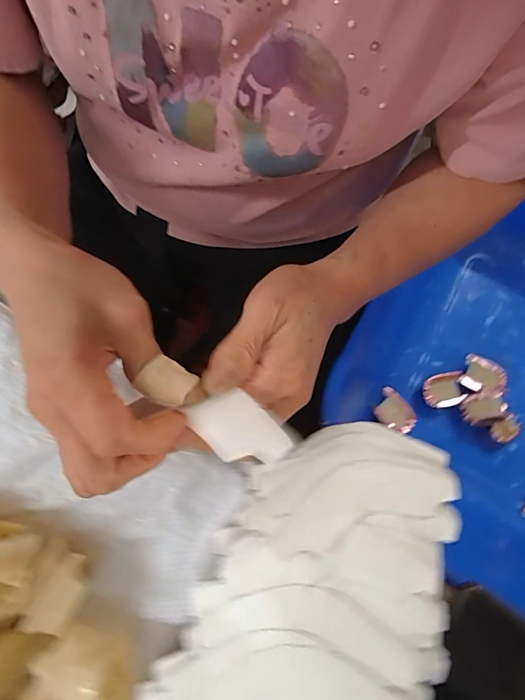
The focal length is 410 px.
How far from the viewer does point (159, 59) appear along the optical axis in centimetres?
21.5

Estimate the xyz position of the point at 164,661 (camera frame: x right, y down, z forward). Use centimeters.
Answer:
(-5.5, 17.4, 22.9)

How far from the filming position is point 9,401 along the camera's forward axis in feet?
0.926

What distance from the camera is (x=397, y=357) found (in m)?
0.545

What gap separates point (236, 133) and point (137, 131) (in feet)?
0.262

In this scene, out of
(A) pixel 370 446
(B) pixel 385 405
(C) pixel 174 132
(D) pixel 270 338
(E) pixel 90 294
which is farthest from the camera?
(B) pixel 385 405

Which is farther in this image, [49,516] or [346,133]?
[49,516]

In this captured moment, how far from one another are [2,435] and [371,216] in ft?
0.976

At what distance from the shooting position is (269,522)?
0.811 feet

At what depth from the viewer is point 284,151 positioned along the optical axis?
24.2 cm

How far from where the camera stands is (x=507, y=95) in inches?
8.49

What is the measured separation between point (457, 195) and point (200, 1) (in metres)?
0.184

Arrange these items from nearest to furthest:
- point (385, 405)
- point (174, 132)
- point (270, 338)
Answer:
1. point (270, 338)
2. point (174, 132)
3. point (385, 405)

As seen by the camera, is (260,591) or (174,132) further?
(174,132)

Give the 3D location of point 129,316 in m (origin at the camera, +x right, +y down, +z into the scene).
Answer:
(-0.060, -0.015, 0.185)

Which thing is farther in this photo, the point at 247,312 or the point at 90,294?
the point at 247,312

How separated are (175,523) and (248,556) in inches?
2.27

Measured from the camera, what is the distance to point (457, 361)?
0.548 metres

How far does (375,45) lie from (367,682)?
315mm

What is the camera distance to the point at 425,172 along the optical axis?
0.937ft

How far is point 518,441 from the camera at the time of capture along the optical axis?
527mm

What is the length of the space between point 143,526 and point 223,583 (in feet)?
0.216

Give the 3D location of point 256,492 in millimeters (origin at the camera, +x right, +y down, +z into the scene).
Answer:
(-4, 91, 263)
